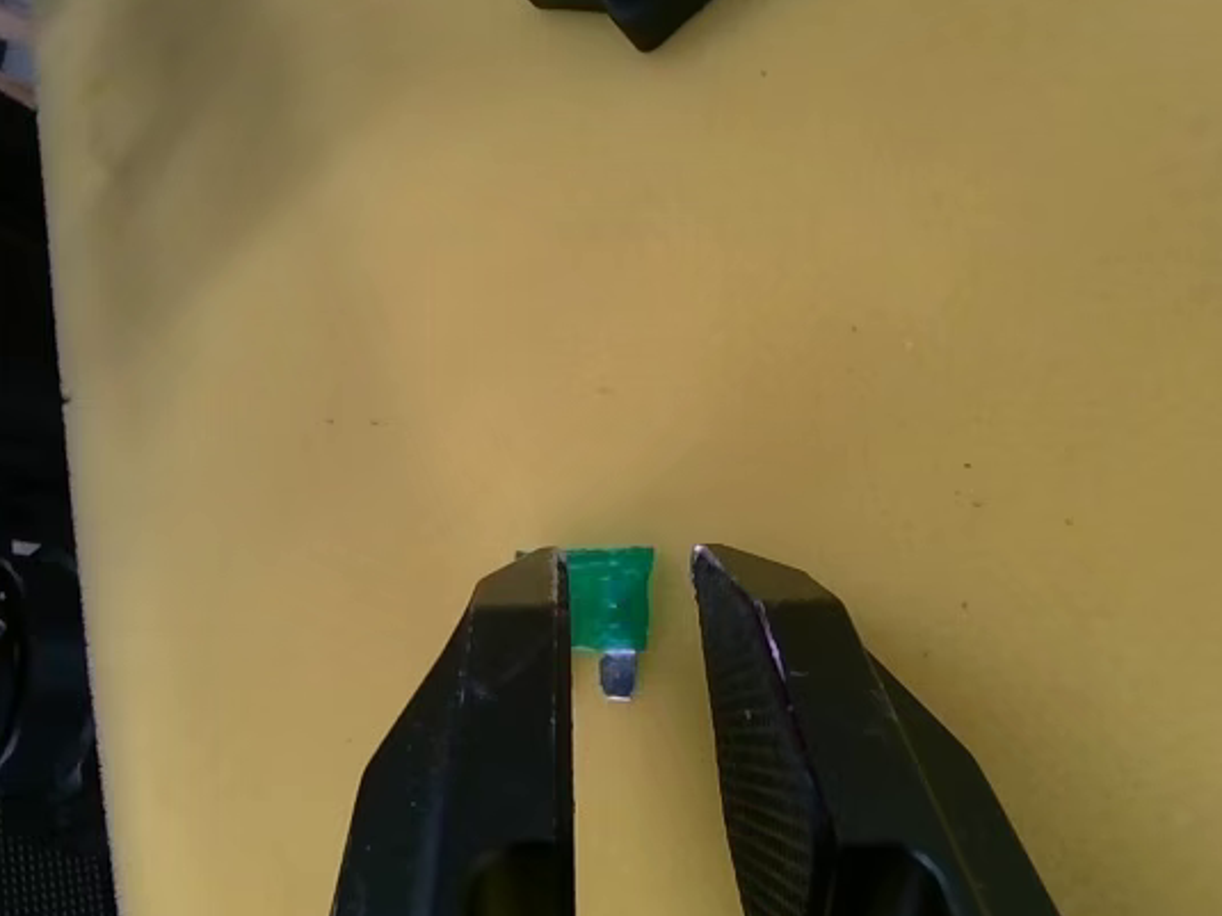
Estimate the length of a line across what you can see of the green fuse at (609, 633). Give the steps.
Actual size ~ 1.7 cm
Edges: (609, 549), (609, 697)
Apparent size = 697 - 549 = 148 px
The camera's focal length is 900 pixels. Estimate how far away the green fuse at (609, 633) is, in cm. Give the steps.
Depth = focal length * actual size / apparent size = 900 * 1.7 / 148 = 10.3 cm
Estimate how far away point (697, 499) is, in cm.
10.5
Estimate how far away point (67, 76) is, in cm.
24.7
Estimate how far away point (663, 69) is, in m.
0.119
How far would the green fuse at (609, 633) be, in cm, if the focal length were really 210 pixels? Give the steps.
Depth = focal length * actual size / apparent size = 210 * 1.7 / 148 = 2.4 cm
